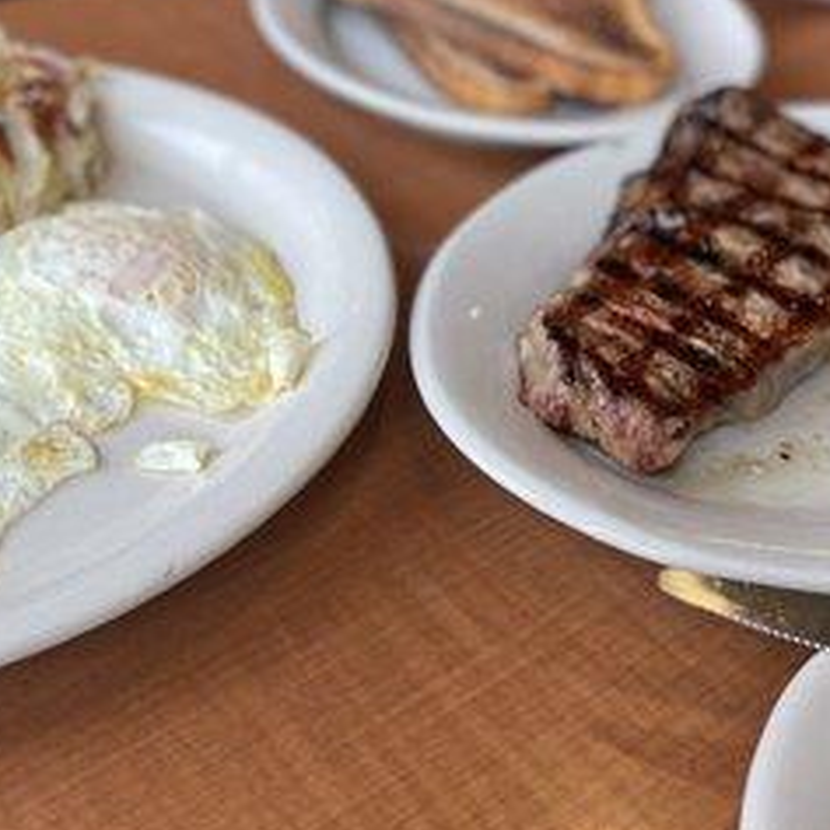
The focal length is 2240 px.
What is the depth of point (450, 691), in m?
0.497
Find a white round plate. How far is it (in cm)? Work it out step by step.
Pixel: (429, 110)
Edges: (267, 43), (765, 64)
Size in pixels = √((765 - 267)² + (64 - 43)²) = 498 px
Physical size ≈ 15.8 cm
Depth = focal length · physical size / size in pixels = 2240 · 15.8 / 498 = 71.1 cm
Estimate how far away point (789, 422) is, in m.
0.547
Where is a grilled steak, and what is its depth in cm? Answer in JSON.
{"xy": [730, 274], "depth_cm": 55.8}
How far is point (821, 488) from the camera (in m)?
0.528
